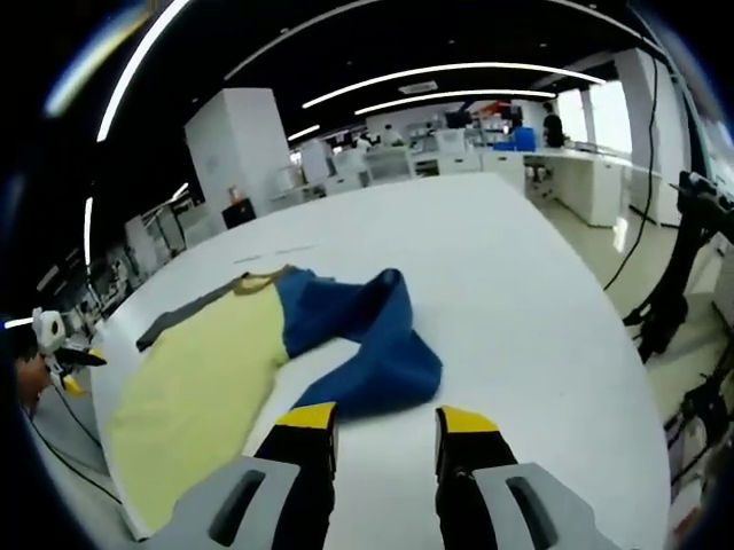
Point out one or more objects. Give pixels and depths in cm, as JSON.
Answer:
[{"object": "crumpled blue sleeve", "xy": [379, 351], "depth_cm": 17.1}]

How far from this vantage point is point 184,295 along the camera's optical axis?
0.487m

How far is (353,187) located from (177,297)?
203.6 cm

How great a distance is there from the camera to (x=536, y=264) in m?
0.236

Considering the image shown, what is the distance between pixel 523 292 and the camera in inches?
8.18

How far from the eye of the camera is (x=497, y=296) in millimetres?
215

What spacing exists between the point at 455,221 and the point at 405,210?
5.33 inches

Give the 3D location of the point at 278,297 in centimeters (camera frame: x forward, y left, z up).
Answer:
(30.7, 13.4, -0.7)

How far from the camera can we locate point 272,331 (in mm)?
247

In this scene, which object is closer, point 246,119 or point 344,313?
point 344,313

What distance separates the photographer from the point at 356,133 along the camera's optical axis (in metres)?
4.779

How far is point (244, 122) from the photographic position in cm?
230.7

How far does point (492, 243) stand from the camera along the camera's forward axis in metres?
0.293

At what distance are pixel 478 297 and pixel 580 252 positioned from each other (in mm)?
2006

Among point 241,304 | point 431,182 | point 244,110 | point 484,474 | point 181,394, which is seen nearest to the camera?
point 484,474

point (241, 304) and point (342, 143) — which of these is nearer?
point (241, 304)

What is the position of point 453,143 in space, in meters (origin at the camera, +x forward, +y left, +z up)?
(1.820, -0.676, 1.331)

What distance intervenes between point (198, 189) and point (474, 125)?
5665 millimetres
